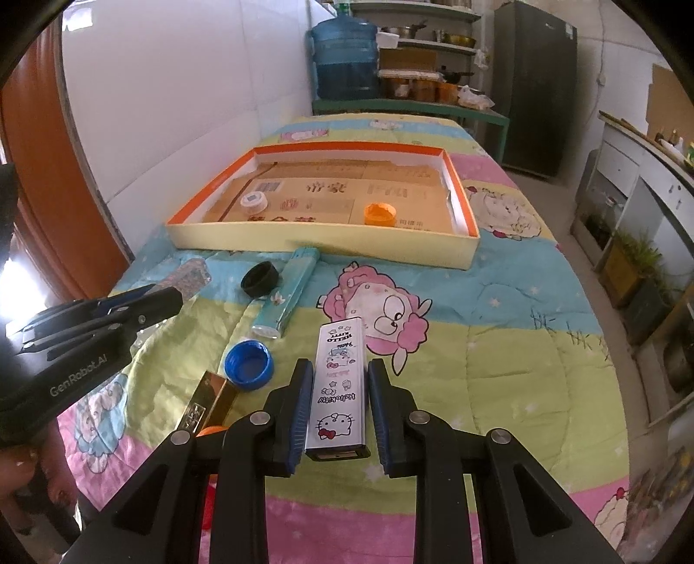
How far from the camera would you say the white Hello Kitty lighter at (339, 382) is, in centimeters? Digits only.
11.3
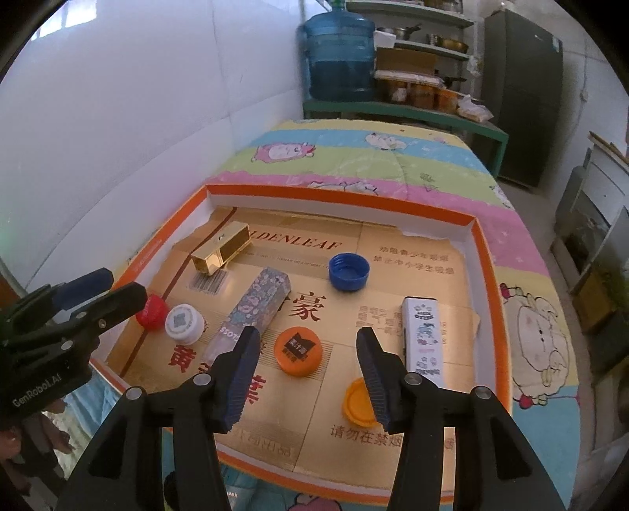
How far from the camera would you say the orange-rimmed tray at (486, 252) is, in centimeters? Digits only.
16.1
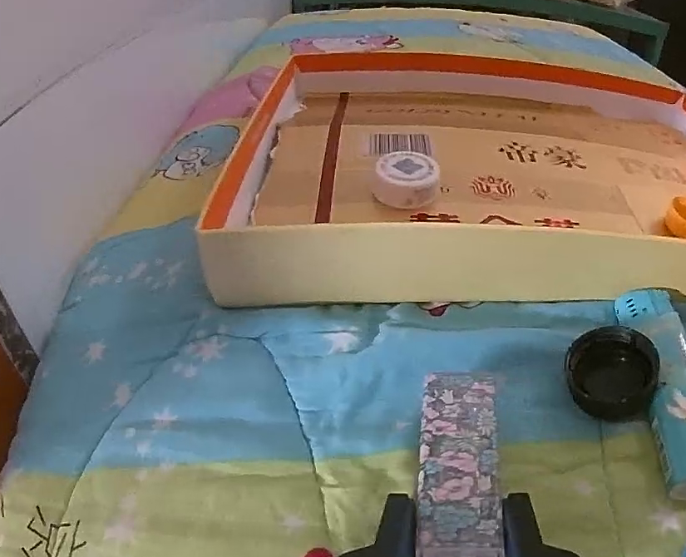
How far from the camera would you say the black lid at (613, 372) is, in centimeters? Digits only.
13.8
